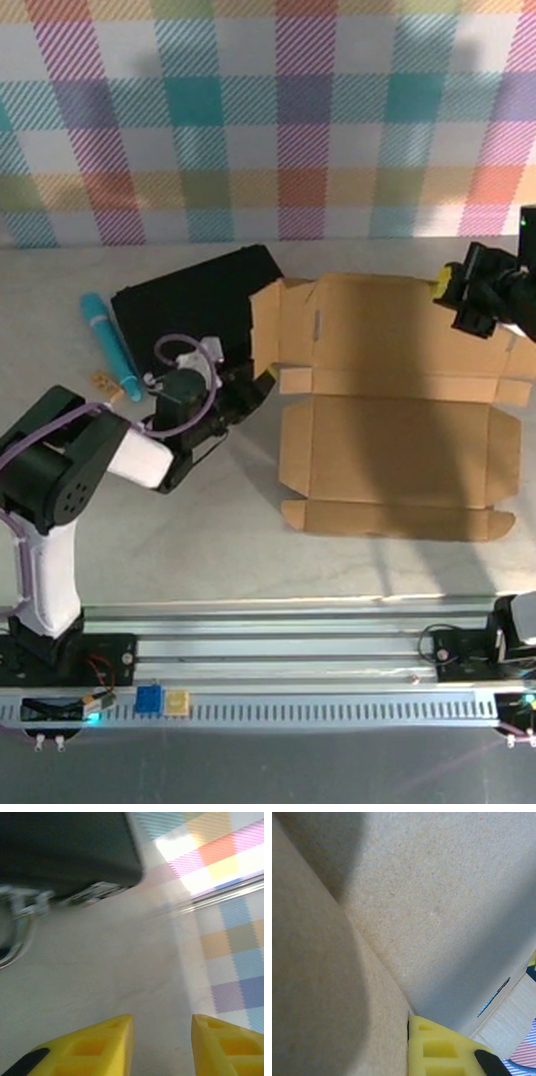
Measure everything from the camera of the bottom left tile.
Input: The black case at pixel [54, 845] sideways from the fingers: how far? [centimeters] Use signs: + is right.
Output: -4.9
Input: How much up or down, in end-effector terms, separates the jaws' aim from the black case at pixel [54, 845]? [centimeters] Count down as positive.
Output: -7.0
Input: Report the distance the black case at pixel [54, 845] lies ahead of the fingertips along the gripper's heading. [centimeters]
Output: 3.9
